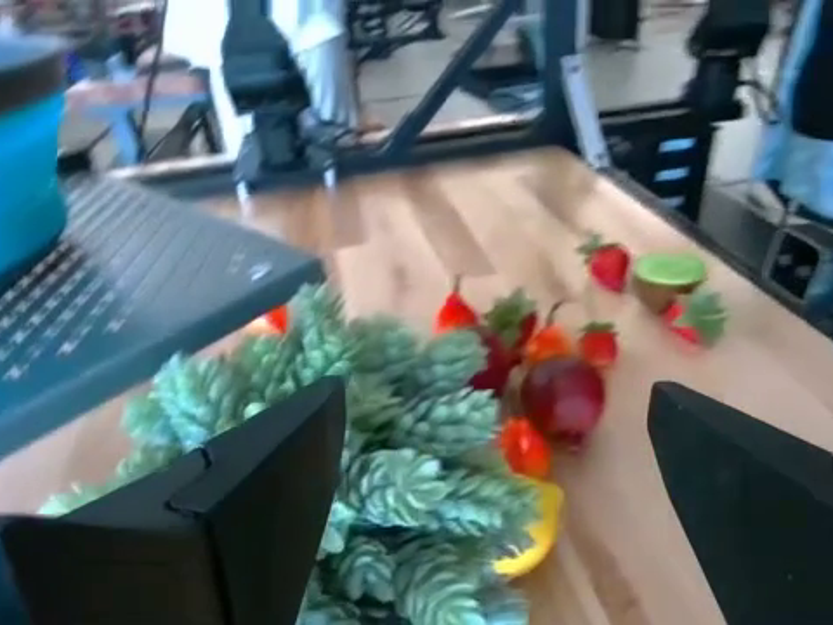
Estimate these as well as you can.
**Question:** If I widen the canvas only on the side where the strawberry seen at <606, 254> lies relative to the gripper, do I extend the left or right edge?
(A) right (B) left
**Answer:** A

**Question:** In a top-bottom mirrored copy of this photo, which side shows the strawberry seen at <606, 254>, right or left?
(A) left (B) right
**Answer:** B

